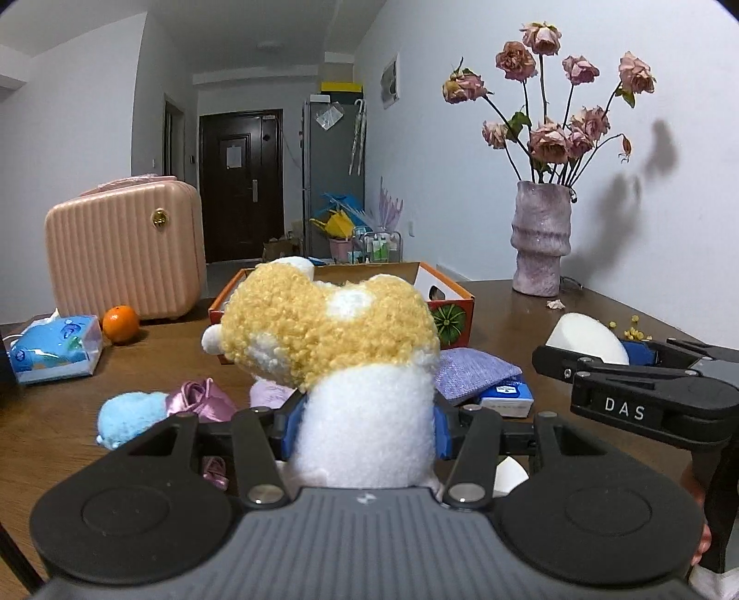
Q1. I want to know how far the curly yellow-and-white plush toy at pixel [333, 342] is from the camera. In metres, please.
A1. Roughly 0.13 meters from the viewpoint.

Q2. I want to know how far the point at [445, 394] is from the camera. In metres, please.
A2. Roughly 0.30 meters from the viewpoint.

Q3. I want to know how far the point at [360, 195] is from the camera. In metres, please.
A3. Roughly 3.09 meters from the viewpoint.

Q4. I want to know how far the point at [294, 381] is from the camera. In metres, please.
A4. Roughly 0.13 meters from the viewpoint.

